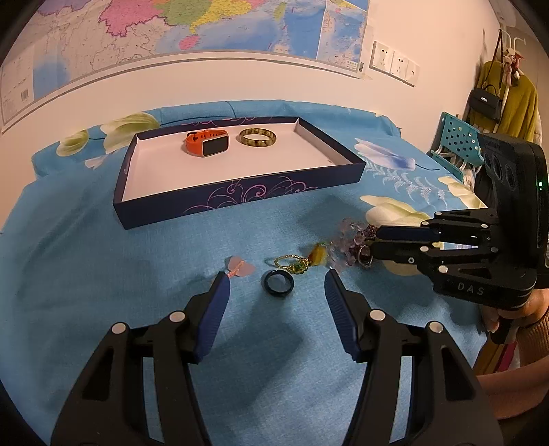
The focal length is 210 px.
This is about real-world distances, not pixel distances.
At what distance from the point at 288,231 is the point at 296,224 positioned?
13 millimetres

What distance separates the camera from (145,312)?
11.7 cm

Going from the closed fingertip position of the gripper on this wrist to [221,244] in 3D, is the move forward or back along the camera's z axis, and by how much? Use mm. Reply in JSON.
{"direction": "forward", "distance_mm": 42}

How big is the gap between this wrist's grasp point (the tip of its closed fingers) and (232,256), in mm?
49

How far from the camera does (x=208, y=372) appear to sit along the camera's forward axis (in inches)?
3.87

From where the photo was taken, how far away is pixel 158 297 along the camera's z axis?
0.420 ft

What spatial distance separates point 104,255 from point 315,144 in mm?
342

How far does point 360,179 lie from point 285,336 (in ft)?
0.793

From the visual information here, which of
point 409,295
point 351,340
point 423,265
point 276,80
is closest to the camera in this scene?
point 351,340

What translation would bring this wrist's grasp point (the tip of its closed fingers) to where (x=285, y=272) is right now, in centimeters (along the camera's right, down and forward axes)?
(0.8, 0.5, 2.9)

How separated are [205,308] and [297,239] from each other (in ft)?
0.389

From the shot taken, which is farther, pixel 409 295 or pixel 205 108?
pixel 205 108

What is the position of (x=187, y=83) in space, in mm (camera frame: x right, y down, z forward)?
(-169, -261, 315)

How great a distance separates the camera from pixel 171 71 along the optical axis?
0.930 feet

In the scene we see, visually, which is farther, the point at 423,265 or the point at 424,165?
the point at 424,165

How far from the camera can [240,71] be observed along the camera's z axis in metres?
0.340

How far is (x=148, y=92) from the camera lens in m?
0.289

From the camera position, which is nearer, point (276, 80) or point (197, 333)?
point (197, 333)

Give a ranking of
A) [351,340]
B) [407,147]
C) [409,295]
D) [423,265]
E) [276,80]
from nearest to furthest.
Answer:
[351,340] < [423,265] < [409,295] < [276,80] < [407,147]

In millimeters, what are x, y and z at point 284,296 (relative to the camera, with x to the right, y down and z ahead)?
(6, 55, 146)

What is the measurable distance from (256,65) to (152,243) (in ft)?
1.271

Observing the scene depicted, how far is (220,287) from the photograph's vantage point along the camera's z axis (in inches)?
4.14

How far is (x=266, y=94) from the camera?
1.306 feet

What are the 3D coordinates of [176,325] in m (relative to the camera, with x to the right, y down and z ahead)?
(-0.039, 0.041, 0.068)

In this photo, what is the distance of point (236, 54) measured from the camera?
1.016ft

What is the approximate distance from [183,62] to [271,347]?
44.2 cm

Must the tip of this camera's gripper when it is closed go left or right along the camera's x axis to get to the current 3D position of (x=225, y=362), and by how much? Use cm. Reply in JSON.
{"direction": "left", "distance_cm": 3.1}
